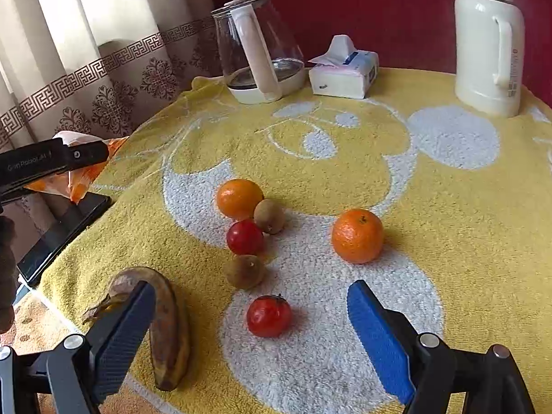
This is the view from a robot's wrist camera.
Width-wise, the tomato at (269, 316) comes in at 30mm.
Out of the tomato at (269, 316) and the yellow towel at (456, 203), closest to the camera is the tomato.
The depth of the banana at (166, 322) is 170mm.
